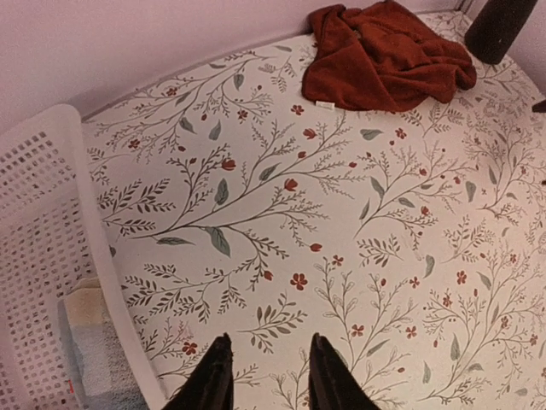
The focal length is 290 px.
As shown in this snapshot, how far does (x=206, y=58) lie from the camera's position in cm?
39.5

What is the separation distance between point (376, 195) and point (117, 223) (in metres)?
0.30

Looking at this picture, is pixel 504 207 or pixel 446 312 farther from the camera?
pixel 504 207

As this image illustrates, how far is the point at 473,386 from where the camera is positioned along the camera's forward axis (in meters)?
0.23

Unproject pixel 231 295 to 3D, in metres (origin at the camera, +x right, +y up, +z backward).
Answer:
(-0.038, -0.093, -0.273)

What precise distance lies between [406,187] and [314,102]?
0.526ft

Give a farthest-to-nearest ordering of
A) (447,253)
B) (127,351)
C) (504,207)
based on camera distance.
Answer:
1. (504,207)
2. (447,253)
3. (127,351)

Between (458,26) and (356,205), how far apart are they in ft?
1.83

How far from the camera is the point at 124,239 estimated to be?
28.9cm

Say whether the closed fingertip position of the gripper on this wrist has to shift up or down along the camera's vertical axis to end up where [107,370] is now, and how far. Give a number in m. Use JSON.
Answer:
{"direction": "down", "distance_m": 0.089}

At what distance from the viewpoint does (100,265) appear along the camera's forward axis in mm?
177

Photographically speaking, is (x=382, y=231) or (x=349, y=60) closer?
(x=382, y=231)

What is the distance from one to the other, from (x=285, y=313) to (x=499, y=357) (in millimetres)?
282

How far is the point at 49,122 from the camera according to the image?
230 mm

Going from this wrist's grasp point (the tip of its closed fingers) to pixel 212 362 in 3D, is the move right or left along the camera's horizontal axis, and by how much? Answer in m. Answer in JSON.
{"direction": "left", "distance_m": 0.017}

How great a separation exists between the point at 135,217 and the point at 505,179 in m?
0.51

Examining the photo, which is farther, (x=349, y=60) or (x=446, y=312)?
(x=349, y=60)

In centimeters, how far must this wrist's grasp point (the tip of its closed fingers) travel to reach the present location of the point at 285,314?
18.5

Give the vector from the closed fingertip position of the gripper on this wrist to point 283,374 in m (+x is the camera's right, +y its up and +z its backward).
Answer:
(0.012, -0.115, -0.152)

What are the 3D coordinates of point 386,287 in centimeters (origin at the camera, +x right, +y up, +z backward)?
(12.1, -9.1, -28.0)

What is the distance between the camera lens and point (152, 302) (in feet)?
0.87

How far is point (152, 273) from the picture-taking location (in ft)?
0.91

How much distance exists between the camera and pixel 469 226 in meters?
0.31

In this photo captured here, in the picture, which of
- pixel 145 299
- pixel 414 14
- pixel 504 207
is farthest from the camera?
pixel 414 14

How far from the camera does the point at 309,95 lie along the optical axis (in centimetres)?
36.6

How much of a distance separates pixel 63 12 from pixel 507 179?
0.63 metres

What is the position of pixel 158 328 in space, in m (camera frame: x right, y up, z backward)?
(-0.112, -0.127, -0.256)
